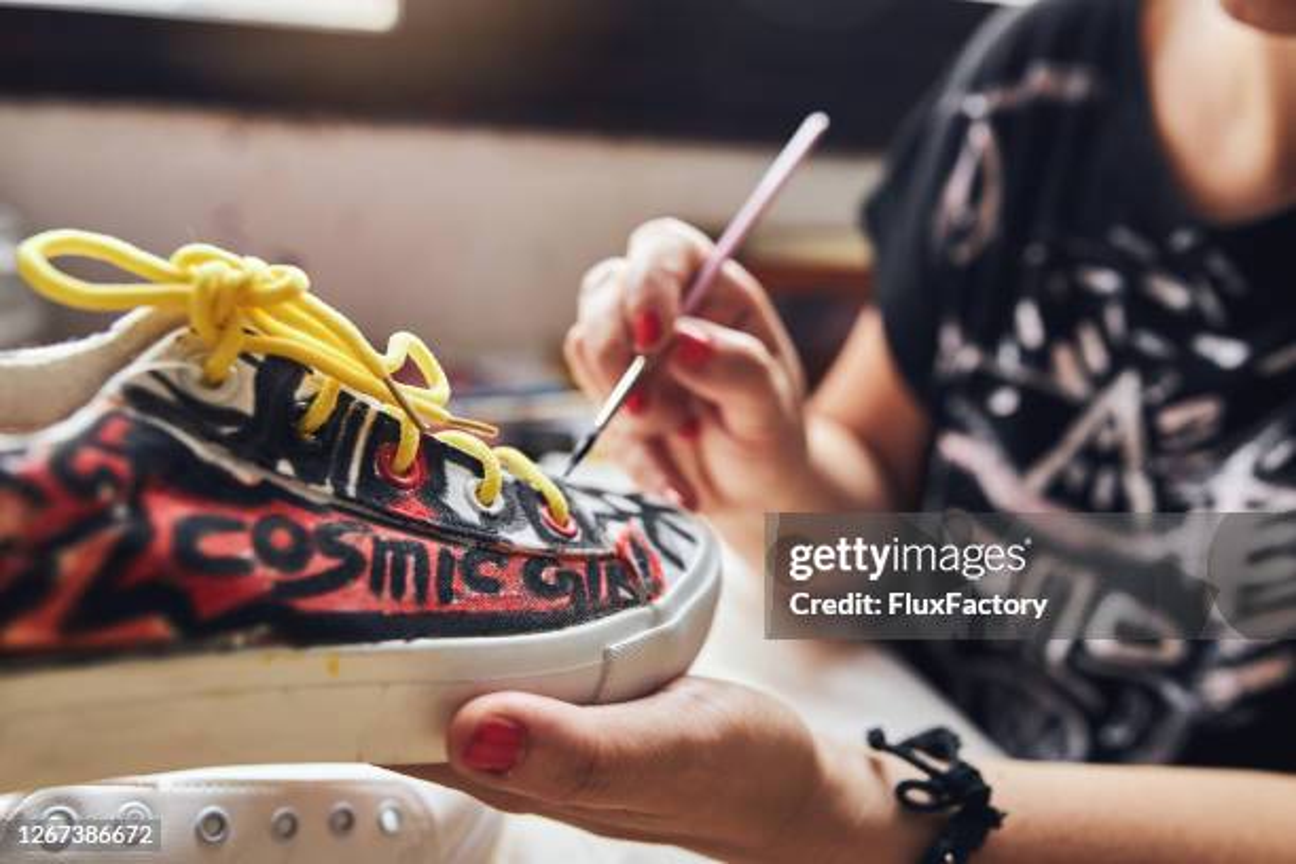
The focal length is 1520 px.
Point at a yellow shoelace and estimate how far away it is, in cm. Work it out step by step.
Pixel: (284, 333)
Opposite edges: (47, 231), (564, 498)
Apparent size = √((564 − 47)² + (498 − 231)²) = 582 px
Actual size ≈ 13.1 cm
Distance from the camera = focal length × actual size ÷ apparent size = 1520 × 13.1 ÷ 582 = 34.2 cm
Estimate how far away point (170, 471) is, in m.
0.32
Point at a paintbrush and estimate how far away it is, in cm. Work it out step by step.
Pixel: (712, 265)
Opposite edges: (564, 473), (822, 113)
Apparent size = √((822 − 564)² + (473 − 113)²) = 443 px
Actual size ≈ 14.4 cm
Distance from the camera = focal length × actual size ÷ apparent size = 1520 × 14.4 ÷ 443 = 49.4 cm
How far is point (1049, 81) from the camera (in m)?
0.58
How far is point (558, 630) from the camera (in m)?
0.36
